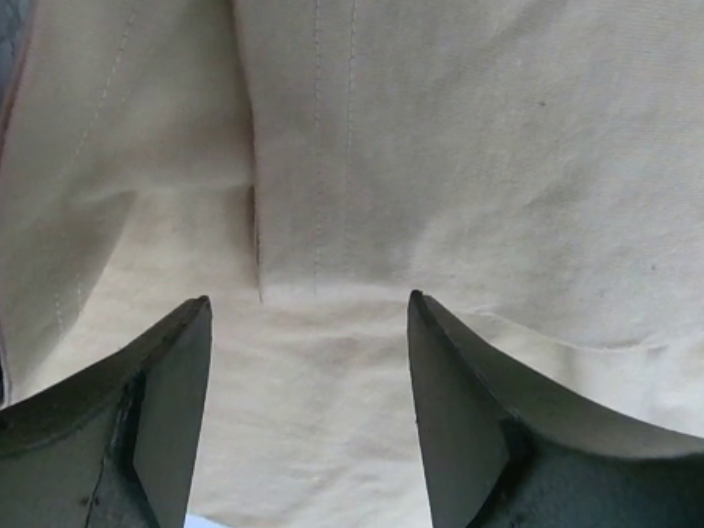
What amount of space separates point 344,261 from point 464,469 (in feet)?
0.270

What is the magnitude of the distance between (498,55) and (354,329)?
0.092 m

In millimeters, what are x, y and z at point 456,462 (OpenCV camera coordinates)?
(17, 33, 104)

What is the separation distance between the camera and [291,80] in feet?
0.443

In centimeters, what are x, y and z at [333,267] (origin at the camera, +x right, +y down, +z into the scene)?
(-0.5, 0.1, 17.3)

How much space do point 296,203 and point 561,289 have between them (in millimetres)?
84

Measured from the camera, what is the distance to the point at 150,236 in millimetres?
161

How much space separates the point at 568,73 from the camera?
139 millimetres

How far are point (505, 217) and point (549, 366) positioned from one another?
0.068 metres

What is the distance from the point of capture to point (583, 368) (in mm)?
211

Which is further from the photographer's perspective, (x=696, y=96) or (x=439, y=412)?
(x=696, y=96)

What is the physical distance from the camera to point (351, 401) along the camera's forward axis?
0.215 metres

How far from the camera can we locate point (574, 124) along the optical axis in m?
0.149

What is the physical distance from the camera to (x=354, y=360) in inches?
7.91

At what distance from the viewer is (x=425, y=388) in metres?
0.131

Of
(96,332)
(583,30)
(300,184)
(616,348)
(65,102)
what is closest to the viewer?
(65,102)

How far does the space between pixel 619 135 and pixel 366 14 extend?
0.070 m

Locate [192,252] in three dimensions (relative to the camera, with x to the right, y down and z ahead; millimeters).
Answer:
(-44, -3, 166)

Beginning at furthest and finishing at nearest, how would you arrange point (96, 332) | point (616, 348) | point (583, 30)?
point (616, 348) → point (96, 332) → point (583, 30)

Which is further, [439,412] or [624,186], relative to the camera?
[624,186]

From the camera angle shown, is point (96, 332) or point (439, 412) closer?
point (439, 412)

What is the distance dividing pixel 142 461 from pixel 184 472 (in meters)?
0.033

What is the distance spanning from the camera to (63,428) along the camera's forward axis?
0.072 metres
